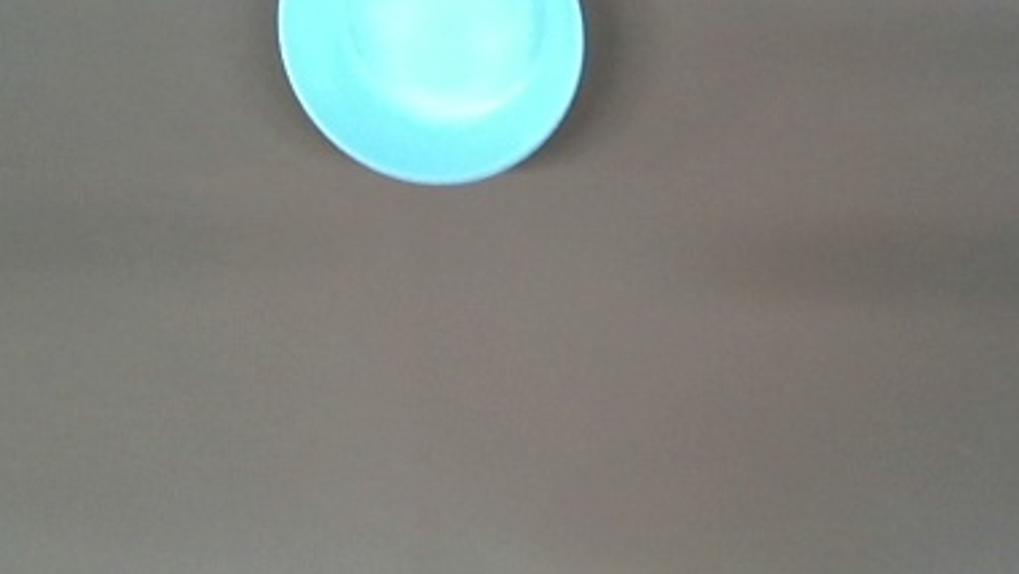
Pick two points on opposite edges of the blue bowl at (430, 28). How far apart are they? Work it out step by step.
Actual span ≈ 12.1 cm
Opposite edges: (277, 30), (585, 30)
Span in pixels = 585 − 277 = 308 px
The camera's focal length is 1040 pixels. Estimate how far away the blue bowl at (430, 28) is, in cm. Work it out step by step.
Depth = focal length × actual span ÷ span in pixels = 1040 × 12.1 ÷ 308 = 40.9 cm
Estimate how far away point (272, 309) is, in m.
0.51
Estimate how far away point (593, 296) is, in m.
0.50
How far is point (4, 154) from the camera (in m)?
0.48
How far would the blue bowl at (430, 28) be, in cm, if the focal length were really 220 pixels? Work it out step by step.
Depth = focal length × actual span ÷ span in pixels = 220 × 12.1 ÷ 308 = 8.6 cm
